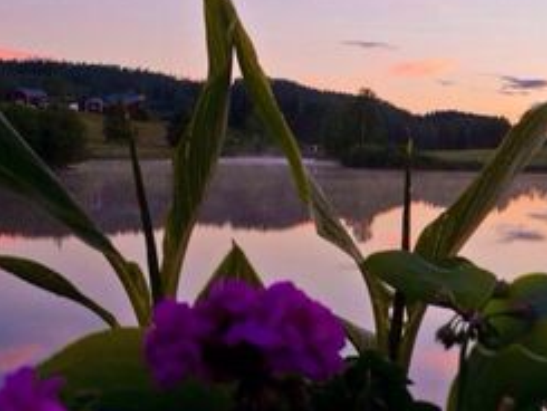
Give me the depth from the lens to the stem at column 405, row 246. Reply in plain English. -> In camera coordinates, the stem at column 405, row 246 has a depth of 1.110 meters.
